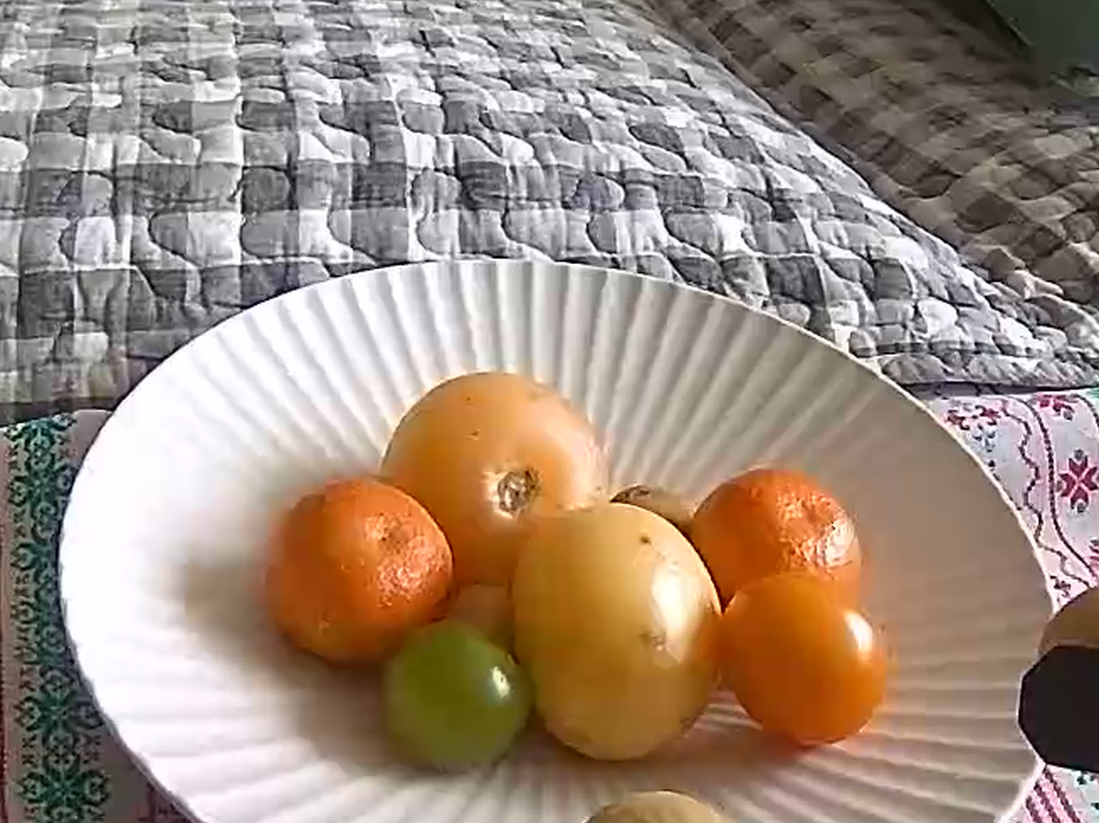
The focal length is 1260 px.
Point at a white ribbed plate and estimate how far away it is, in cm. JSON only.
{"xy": [259, 739], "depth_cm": 21.9}
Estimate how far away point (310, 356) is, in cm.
29.7
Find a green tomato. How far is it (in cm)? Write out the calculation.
Position in the image: (454, 694)
Edges: (397, 653), (508, 748)
Span in pixels = sqrt((508 - 397)^2 + (748 - 653)^2) = 146 px
Real span ≈ 2.7 cm
Depth = focal length * real span / span in pixels = 1260 * 2.7 / 146 = 23.3 cm
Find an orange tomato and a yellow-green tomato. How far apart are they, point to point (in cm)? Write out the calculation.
Orange tomato: at (800, 655), depth ≈ 23.8 cm
Yellow-green tomato: at (614, 588), depth ≈ 23.5 cm
Difference across the image ≈ 3.8 cm
Depth difference = 23.8 - 23.5 = 0.3 cm
Straight-line distance = sqrt(difference across the image^2 + depth difference^2) = sqrt(3.8^2 + 0.3^2) = 3.8 cm
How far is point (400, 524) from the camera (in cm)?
24.3
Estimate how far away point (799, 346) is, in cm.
32.8
